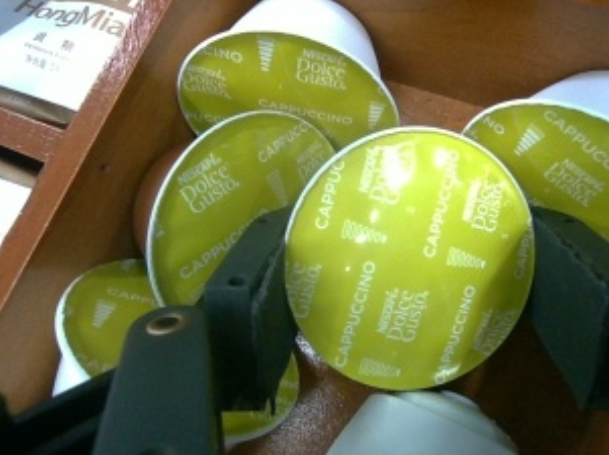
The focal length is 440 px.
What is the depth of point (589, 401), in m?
0.065
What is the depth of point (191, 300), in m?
0.086
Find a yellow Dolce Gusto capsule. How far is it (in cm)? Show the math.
Position in the image: (409, 233)
Endpoints: (409, 128), (409, 389)
Apparent size = 389 - 128 = 261 px
Physical size ≈ 4.8 cm
Distance = focal length * physical size / apparent size = 440 * 4.8 / 261 = 8.1 cm
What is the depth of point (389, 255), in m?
0.077
